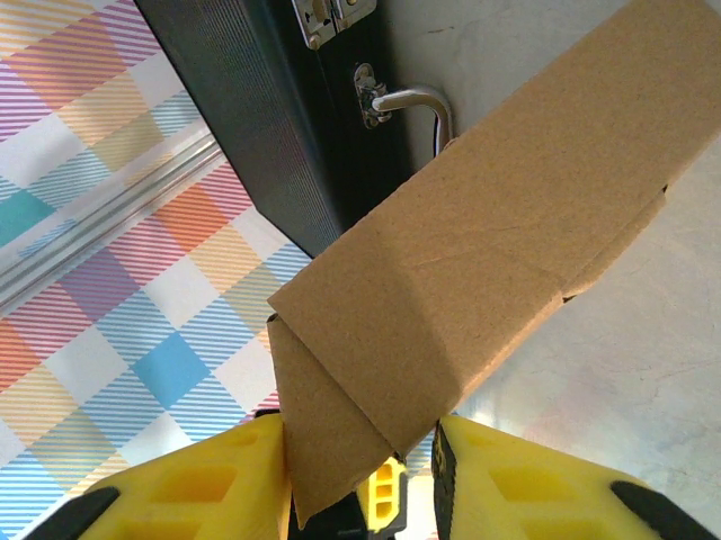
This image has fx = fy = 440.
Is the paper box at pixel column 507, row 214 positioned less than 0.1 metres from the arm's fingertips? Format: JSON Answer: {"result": true}
